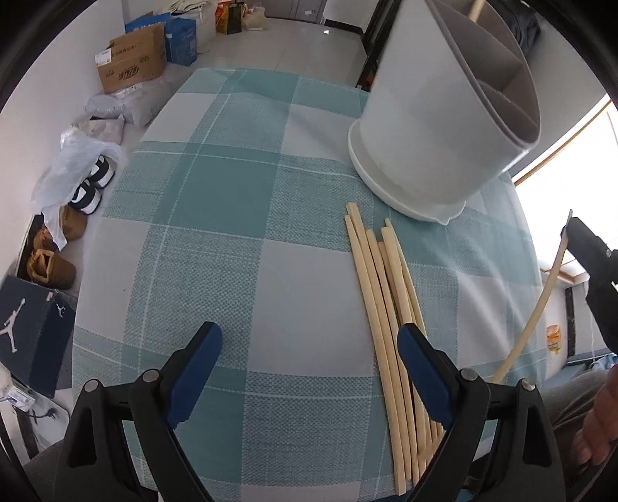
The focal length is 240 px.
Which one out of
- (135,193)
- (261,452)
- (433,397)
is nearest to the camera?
(433,397)

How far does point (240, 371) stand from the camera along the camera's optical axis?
110 mm

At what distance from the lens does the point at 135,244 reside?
11.6 centimetres

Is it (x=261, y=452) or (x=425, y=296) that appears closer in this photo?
(x=261, y=452)

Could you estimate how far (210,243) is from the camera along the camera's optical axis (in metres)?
0.128

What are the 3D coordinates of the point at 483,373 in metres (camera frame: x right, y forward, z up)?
(0.139, 0.136, -0.087)

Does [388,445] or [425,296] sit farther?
[425,296]

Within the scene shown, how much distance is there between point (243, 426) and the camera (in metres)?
0.099

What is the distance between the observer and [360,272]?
0.141 m

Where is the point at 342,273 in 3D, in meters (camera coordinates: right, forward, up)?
(0.020, 0.140, -0.006)

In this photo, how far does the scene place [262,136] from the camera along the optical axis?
16.2 cm

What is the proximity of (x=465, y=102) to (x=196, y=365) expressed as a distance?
0.160m

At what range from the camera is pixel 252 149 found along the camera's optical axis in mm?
156

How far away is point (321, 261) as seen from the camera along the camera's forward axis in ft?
0.459

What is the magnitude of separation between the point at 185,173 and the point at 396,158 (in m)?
0.138

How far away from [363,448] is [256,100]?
0.913 feet

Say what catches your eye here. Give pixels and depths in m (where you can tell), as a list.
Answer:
- dark shoebox (31,332)
- white utensil holder (433,128): 0.093 m
- chopstick (537,309)
- cardboard box (131,68)
- teal plaid table (240,193): 0.143 m

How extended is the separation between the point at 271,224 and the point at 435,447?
0.184m
